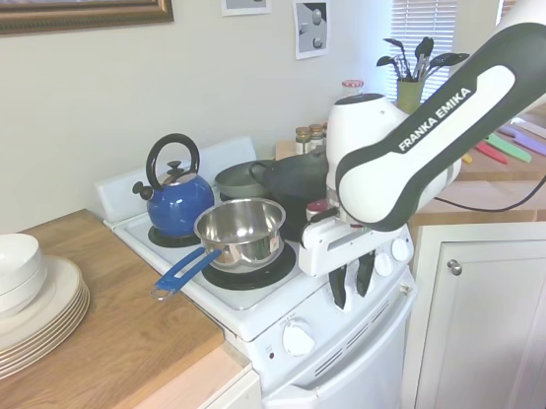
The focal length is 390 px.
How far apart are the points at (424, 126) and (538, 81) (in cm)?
9.3
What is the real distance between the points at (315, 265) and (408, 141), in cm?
25.2
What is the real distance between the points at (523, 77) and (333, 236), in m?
0.319
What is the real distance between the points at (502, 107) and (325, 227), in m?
0.287
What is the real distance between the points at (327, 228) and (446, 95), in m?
0.262
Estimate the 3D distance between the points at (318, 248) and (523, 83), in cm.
32.6
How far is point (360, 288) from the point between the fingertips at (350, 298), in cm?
2.4
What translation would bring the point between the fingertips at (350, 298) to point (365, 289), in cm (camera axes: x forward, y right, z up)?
-0.4, 2.4, 1.6
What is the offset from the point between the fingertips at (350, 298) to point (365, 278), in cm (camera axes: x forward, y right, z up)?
-1.4, 2.2, 3.7
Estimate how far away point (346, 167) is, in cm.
43.5
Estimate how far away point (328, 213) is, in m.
0.562
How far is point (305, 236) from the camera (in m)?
0.551
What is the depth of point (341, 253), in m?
0.583
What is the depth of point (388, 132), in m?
0.500
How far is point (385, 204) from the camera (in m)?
0.406
